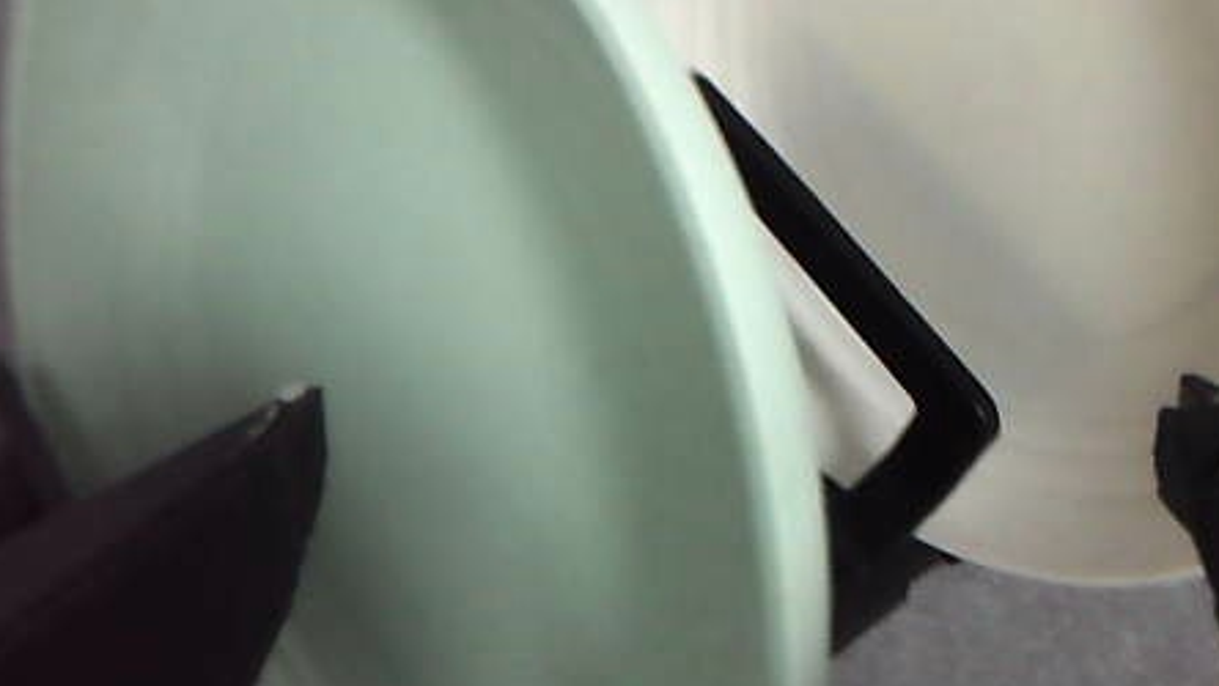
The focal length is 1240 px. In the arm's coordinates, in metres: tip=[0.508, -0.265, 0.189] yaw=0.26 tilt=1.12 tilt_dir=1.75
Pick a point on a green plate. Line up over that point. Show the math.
Green plate: at (377, 256)
Going straight down, the gripper lands at: (749, 424)
Gap right in the image ≈ -0.053 m
Gap up in the image ≈ 0.058 m
Image right, in the arm's axes = (cos(yaw), sin(yaw)) = (cos(0.26), sin(0.26)) = (0.966, 0.257)
Image up, in the arm's axes = (-sin(yaw), cos(yaw)) = (-0.257, 0.966)
Move = gap right * image right + gap up * image up = -0.053 * (0.966, 0.257) + 0.058 * (-0.257, 0.966) = (-0.066, 0.042) m
Goal = tip + move = (0.508, -0.265) + (-0.066, 0.042) = (0.442, -0.223) m
Distance to move = sqrt((-0.066)^2 + 0.042^2) = 0.078 m
Lined up before moving (within 0.02 m)? 0.078 >= 0.02, so no
